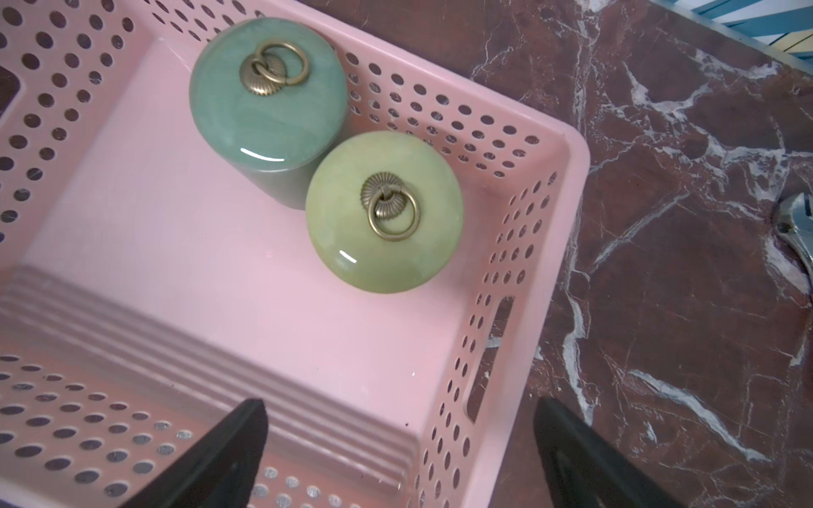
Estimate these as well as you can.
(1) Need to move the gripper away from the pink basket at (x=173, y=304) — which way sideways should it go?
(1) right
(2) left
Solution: 1
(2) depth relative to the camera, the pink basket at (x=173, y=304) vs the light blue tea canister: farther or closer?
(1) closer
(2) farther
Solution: 2
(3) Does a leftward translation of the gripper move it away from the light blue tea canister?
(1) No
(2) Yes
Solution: 1
